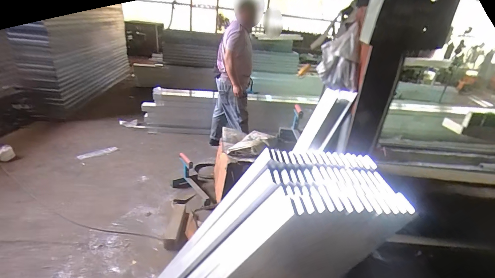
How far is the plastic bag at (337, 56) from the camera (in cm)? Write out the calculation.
Edge pixels: (354, 21), (349, 91)
Real span ≈ 27.3 cm
Span in the image = √((354 − 349)² + (91 − 21)²) = 70 px
Focal length ≈ 280 px
Distance from the camera = focal length × real span ÷ span in the image = 280 × 27.3 ÷ 70 = 109.2 cm
